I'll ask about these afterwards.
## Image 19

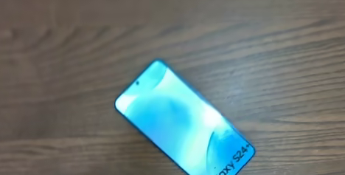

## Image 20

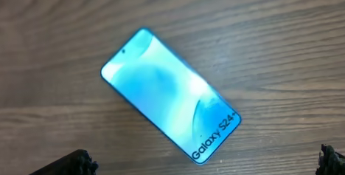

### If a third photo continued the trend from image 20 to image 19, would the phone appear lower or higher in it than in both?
Lower.

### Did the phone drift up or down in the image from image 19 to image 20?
Up.

